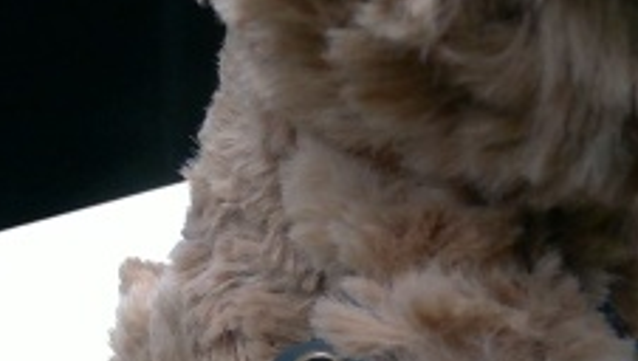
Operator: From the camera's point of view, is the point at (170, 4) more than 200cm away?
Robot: no
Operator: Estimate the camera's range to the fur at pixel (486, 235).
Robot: I'd say 7.4cm.
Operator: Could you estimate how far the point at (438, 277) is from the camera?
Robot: Maybe 7.4cm.
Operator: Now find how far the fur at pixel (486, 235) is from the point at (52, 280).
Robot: The distance is about 54.9cm.
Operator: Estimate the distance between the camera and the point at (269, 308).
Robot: The point at (269, 308) sits about 9.2cm away.
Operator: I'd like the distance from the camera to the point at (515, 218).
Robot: I'd estimate 7.4cm.
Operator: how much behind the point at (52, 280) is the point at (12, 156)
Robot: The point at (12, 156) sits 71.9cm further back.
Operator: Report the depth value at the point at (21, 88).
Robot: 124.1cm or so.
